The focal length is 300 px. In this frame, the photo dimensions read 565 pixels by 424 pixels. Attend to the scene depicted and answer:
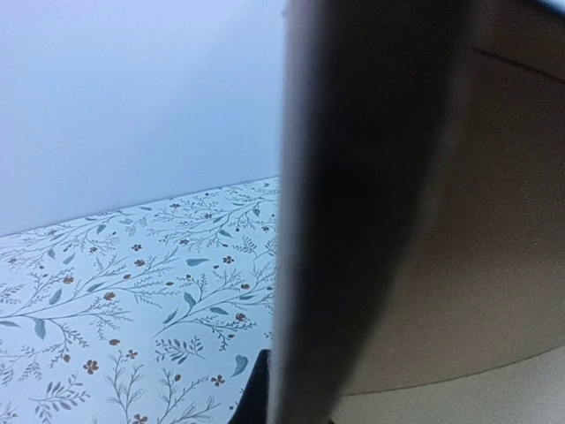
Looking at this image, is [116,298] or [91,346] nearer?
[91,346]

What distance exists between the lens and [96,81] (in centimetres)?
40.0

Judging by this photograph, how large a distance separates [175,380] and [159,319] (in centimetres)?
8.3

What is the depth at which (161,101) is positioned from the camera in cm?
48.7

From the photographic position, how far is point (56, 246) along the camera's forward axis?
1.257 ft

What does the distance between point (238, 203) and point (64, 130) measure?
13.86 inches

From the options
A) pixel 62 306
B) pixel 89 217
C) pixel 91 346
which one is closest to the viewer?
pixel 91 346

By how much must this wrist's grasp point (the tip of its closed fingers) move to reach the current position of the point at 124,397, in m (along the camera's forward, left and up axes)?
(0.118, 0.141, -0.118)

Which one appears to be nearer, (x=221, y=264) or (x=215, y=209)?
(x=221, y=264)

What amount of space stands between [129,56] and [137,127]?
0.13 metres

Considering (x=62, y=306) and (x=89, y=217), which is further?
(x=89, y=217)

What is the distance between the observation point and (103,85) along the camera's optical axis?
41.0cm

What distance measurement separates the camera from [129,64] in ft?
1.38

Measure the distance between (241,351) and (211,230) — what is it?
239 mm

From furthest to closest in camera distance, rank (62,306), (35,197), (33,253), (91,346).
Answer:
(35,197) → (33,253) → (62,306) → (91,346)

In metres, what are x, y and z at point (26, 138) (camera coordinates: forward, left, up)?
(0.356, 0.407, 0.111)

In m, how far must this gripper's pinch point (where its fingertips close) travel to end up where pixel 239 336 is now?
0.23

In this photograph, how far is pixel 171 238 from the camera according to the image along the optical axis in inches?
17.66

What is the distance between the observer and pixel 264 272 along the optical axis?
402 millimetres

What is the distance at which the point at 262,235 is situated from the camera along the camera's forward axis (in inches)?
19.20

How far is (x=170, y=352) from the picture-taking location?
0.27 meters

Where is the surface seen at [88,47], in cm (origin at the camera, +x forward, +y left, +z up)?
(36.7, 30.4, 25.5)

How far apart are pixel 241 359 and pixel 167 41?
49.8cm

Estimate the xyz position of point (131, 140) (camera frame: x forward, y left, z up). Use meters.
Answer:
(0.482, 0.262, 0.120)

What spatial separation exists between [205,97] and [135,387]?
49.0 centimetres

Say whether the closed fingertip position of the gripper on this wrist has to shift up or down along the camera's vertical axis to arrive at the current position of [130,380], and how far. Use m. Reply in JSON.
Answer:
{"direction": "down", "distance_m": 0.109}
